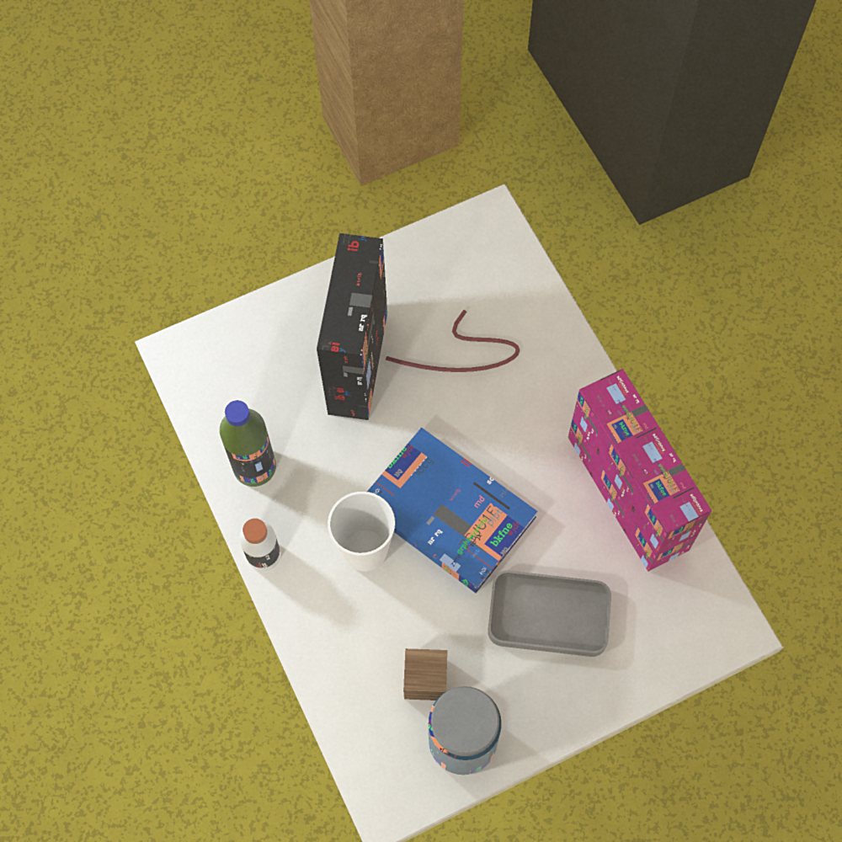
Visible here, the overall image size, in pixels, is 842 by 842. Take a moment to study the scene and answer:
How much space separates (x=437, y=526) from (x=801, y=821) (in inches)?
47.00

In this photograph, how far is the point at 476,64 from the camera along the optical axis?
3.280 meters

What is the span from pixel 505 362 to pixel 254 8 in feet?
5.700

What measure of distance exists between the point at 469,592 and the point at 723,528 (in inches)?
44.87

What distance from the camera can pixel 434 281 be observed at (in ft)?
6.606

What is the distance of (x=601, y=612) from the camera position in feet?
5.967

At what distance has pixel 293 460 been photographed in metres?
1.907

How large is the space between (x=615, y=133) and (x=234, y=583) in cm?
124.9

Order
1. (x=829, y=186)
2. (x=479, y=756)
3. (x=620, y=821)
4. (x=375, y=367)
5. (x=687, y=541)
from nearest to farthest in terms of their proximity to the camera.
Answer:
(x=479, y=756)
(x=687, y=541)
(x=375, y=367)
(x=620, y=821)
(x=829, y=186)

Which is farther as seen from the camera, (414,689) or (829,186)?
(829,186)

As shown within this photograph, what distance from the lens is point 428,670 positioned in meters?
1.740

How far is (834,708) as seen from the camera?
8.823ft

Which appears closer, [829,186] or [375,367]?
[375,367]

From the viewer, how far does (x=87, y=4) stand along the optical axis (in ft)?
11.008

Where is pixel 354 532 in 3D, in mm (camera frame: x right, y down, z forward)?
(-88, 148, 1862)

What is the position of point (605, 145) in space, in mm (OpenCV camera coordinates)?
(408, -609, 3088)

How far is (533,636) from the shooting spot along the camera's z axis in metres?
1.807
